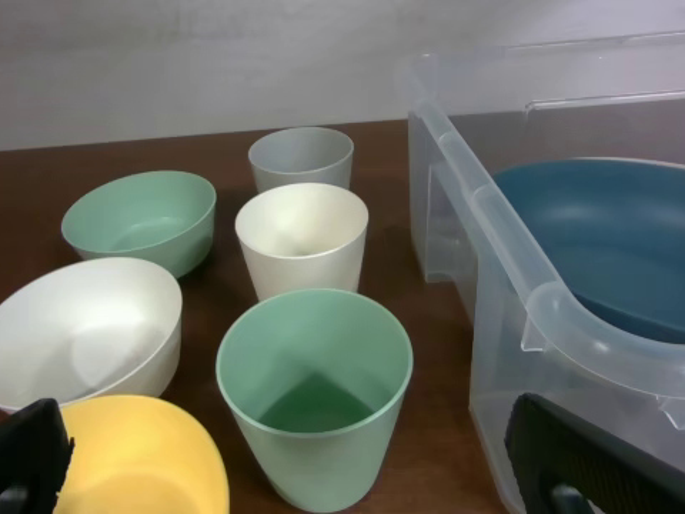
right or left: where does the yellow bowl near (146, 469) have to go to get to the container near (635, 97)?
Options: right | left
right

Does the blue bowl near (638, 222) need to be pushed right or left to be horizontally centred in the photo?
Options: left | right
left

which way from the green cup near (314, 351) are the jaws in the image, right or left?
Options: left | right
left

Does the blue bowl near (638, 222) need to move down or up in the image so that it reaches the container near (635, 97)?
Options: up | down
up

